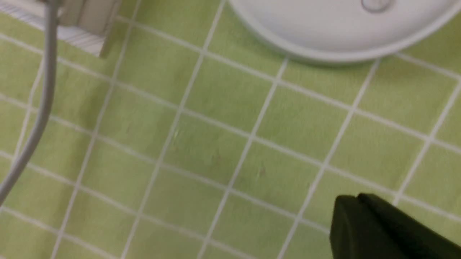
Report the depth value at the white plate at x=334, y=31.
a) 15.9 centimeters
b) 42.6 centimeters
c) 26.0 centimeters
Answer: a
